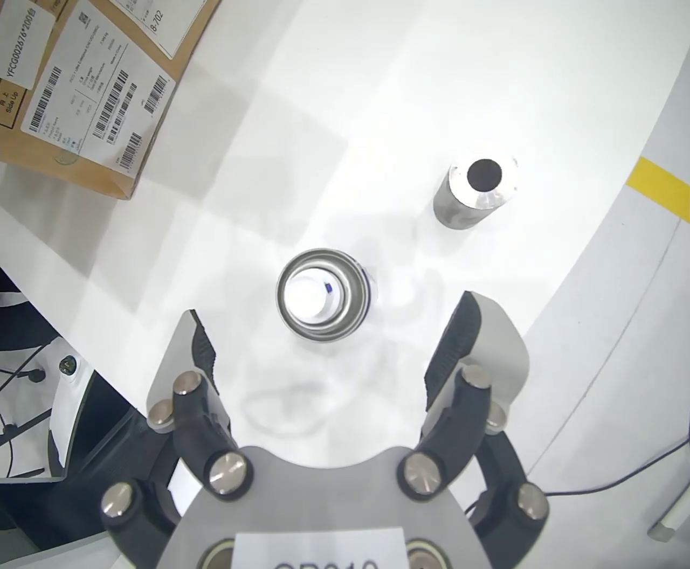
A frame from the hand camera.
Could you estimate how far the surface at (108, 171) is from the camera? Answer: about 218 mm
Given 100 mm, is the surface at (243, 174) nearer the camera than that? Answer yes or no. Answer: no
If you measured from the camera, would the surface at (462, 269) or the surface at (211, 140) be closer? Answer: the surface at (462, 269)
